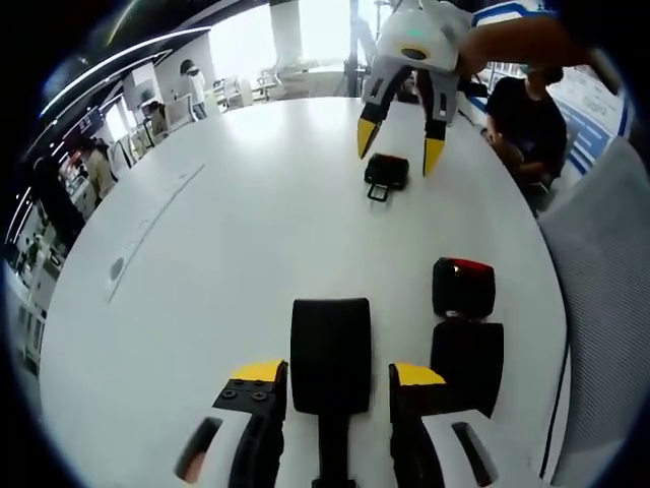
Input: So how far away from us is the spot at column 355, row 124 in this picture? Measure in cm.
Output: 35.0 centimetres
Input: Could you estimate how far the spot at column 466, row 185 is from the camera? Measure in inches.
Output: 9.4 inches
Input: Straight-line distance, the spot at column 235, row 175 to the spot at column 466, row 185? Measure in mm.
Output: 322 millimetres
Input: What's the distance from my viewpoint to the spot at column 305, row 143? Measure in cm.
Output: 30.5 centimetres
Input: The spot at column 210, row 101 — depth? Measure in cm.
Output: 212.3 centimetres
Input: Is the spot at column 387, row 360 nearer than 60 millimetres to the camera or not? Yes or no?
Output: no
